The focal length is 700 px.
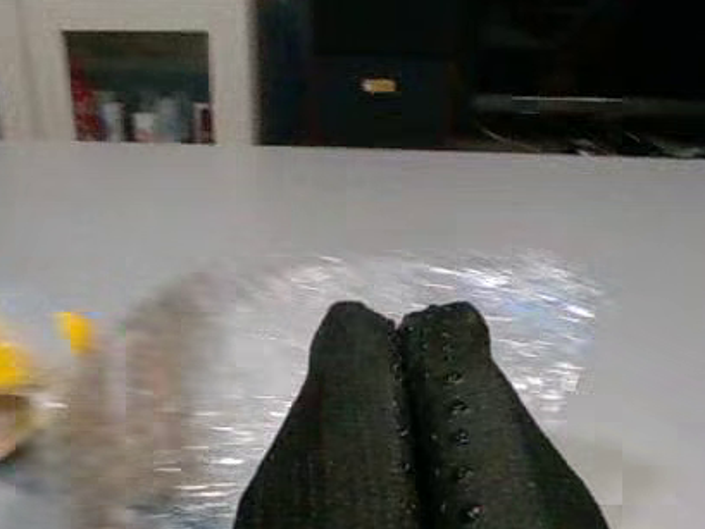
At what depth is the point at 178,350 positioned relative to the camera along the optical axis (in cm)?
19.6

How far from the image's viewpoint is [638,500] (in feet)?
0.738

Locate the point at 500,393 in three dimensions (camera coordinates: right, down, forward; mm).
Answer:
(16, 14, 75)

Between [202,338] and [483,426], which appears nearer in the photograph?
[483,426]

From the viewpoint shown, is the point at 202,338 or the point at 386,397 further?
the point at 202,338

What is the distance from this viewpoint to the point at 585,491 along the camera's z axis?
6.5 cm

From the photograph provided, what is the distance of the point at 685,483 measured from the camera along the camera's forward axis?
0.766ft

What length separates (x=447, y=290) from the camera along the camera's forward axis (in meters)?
0.171

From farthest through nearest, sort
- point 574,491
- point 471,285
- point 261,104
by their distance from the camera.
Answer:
point 261,104 > point 471,285 > point 574,491

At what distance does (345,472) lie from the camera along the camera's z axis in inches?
2.47

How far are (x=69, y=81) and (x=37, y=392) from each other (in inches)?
40.61

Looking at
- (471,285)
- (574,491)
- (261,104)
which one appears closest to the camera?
(574,491)

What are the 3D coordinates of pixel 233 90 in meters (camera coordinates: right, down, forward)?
(-0.190, -0.277, 1.117)

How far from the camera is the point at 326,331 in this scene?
0.090m

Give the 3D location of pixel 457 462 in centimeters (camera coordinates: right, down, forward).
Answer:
(1.0, 1.9, 6.5)

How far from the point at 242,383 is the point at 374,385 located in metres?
0.110

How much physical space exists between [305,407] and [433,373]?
1.5 cm

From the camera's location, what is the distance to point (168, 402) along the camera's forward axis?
0.183 m

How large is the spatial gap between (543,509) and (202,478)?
0.122 m

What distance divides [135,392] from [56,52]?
41.99 inches

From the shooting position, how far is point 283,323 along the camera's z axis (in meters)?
0.190

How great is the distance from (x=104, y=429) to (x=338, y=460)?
0.474ft

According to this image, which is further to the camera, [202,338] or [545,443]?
[202,338]
